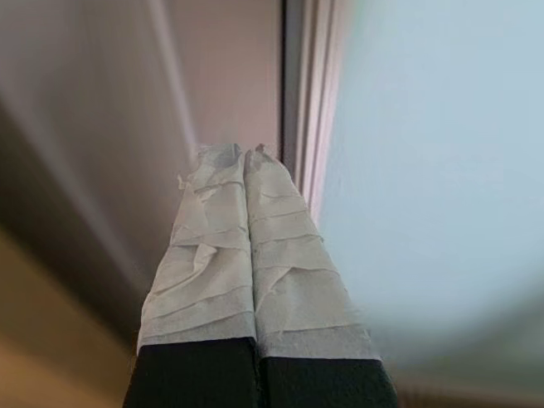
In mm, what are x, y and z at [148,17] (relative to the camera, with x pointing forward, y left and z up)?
(217, 51, 77)

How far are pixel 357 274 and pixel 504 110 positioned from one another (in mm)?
219

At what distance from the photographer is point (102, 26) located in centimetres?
21.8

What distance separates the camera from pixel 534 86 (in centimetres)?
26.5

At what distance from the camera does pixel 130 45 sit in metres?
0.23

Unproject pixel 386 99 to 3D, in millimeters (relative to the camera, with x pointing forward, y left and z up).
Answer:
(271, -53, 50)

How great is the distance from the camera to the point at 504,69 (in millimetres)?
254

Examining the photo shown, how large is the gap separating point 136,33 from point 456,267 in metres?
0.33

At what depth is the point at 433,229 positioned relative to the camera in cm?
39.4

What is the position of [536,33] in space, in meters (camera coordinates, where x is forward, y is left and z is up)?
(0.236, -0.105, 0.069)

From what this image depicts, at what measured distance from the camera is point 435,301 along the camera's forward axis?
526 millimetres

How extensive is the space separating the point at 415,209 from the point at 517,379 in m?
0.54

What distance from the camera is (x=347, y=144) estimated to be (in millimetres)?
305

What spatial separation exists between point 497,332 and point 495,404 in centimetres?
39.8

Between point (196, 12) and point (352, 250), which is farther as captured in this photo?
point (352, 250)

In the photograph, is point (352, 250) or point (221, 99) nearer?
point (221, 99)

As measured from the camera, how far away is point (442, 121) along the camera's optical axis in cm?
28.8

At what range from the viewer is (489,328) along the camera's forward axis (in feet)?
1.95

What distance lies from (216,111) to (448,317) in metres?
0.38

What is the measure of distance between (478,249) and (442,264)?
0.03m
